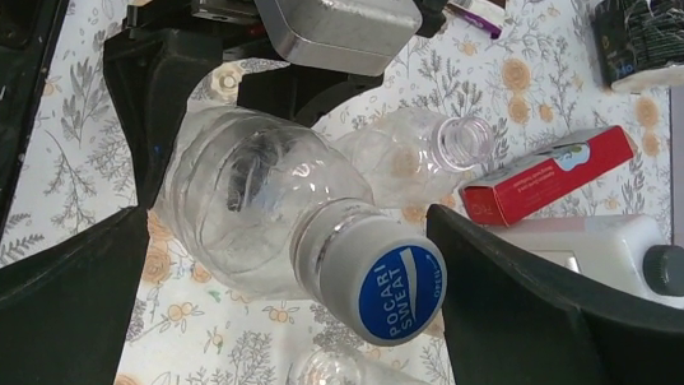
If I tell the robot to shift its gripper rightward in the camera frame, will that help it reach the black lid?
Answer:
yes
Turning the photo upside down by flipping it top to bottom, on which side would the black lid appear, right or left?
Answer:
right
